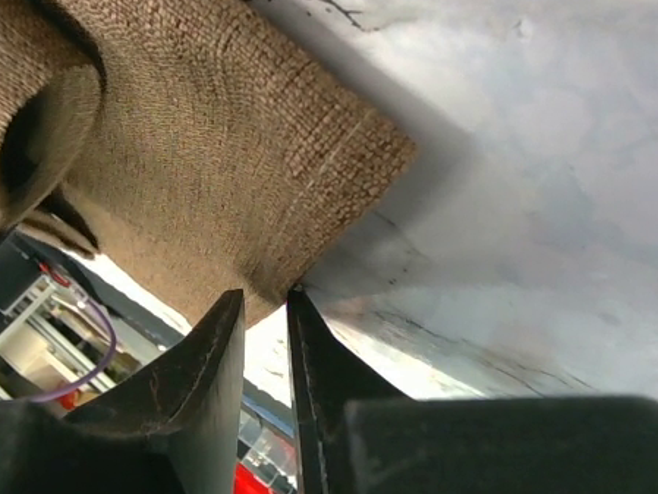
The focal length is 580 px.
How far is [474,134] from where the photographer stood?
6.5 cm

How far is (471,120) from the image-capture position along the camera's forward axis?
63 millimetres

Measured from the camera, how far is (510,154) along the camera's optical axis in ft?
0.210

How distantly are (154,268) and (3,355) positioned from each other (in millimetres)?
2855

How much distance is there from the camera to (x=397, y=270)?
10.3 cm

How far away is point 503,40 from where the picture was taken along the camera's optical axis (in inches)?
2.07

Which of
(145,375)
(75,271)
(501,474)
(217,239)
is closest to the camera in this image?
(501,474)

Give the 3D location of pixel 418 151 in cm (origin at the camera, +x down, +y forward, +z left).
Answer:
(-1.2, 7.3, -1.1)

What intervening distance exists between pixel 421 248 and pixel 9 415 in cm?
6.9

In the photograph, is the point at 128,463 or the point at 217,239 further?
the point at 217,239

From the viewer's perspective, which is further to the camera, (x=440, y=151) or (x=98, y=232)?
(x=98, y=232)

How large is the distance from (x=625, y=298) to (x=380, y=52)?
0.042 m

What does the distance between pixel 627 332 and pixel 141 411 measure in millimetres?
64

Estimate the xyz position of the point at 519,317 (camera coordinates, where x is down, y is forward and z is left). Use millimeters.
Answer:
(11, 91, -29)

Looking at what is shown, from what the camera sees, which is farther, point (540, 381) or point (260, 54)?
point (540, 381)

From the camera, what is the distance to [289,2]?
65 mm

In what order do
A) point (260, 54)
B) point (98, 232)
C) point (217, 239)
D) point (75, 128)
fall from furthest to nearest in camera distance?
point (98, 232), point (217, 239), point (75, 128), point (260, 54)

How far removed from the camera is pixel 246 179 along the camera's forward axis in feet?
0.317

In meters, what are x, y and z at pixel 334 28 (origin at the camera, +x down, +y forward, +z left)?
(-0.025, 0.064, -0.001)

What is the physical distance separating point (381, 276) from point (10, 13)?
0.075 meters

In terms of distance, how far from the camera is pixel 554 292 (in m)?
0.080

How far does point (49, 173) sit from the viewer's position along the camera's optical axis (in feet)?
0.435
